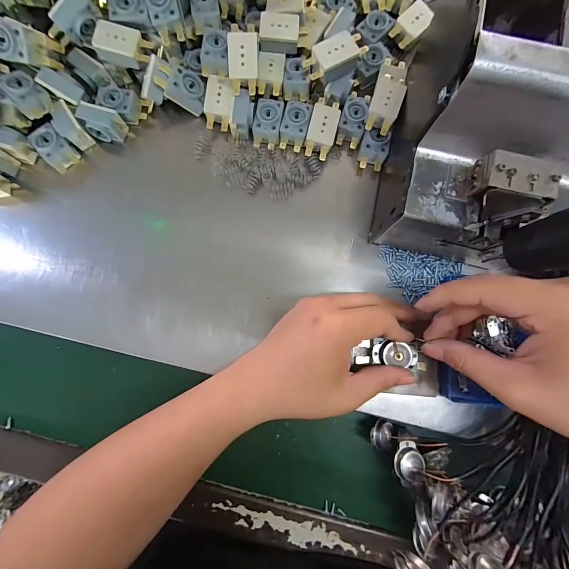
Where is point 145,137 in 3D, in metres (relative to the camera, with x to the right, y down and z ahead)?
(-0.152, -0.161, 0.314)

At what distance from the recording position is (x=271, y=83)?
0.286 m

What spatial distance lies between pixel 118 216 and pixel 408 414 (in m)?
0.362

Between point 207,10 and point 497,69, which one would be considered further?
point 207,10

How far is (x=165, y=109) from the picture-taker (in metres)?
0.309

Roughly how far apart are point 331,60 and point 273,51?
0.224 ft

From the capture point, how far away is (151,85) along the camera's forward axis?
276 mm

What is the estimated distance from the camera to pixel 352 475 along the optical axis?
0.278 metres

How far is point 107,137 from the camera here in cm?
29.1

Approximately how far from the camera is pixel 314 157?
0.289 metres

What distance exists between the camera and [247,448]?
0.276 meters

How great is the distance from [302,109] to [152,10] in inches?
6.11

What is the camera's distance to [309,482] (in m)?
0.277

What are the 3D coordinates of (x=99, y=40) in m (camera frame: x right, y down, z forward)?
(-0.170, -0.224, 0.264)

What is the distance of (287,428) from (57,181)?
0.341m

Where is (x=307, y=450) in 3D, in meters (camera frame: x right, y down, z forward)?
(0.023, 0.161, 0.280)

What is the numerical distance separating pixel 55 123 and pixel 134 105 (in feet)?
0.248

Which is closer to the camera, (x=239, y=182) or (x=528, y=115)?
(x=528, y=115)

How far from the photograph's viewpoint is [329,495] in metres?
0.275

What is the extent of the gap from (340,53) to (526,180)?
19.3 centimetres

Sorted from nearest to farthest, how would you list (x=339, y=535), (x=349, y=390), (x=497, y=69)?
1. (x=497, y=69)
2. (x=349, y=390)
3. (x=339, y=535)

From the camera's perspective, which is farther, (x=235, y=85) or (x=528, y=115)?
(x=235, y=85)

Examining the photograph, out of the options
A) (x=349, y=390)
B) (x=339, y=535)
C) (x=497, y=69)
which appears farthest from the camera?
(x=339, y=535)
